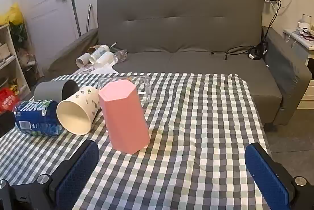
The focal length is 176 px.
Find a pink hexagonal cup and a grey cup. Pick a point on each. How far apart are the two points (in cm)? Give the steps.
Pink hexagonal cup: pixel (125, 116), depth ≈ 22.3 cm
Grey cup: pixel (54, 90), depth ≈ 30.3 cm
Offset in the image plane ≈ 18.3 cm
Depth offset = 30.3 − 22.3 = 8.0 cm
Straight-line distance = √(offset in the image plane² + depth offset²) = √(18.3² + 8.0²) = 20.0 cm
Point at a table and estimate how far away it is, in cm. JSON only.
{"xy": [187, 185], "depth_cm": 20.1}
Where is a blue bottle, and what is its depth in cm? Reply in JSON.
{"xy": [36, 118], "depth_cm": 24.6}
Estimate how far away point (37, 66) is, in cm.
173.5
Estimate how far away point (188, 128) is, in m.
0.291
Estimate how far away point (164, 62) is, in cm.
100.8
